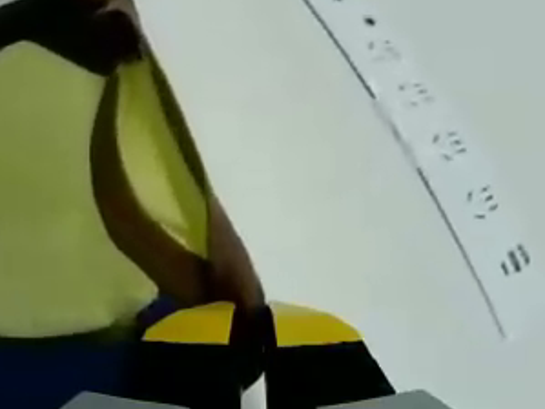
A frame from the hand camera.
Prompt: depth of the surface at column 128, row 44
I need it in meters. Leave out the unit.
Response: 0.190

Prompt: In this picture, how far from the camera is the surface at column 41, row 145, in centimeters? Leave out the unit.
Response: 16.4

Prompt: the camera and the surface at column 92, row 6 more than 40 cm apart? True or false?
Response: False.

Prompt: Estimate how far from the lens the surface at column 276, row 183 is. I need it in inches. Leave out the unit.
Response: 7.9

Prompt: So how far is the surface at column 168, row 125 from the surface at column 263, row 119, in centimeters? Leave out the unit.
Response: 6.0

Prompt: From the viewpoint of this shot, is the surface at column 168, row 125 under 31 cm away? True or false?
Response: True.

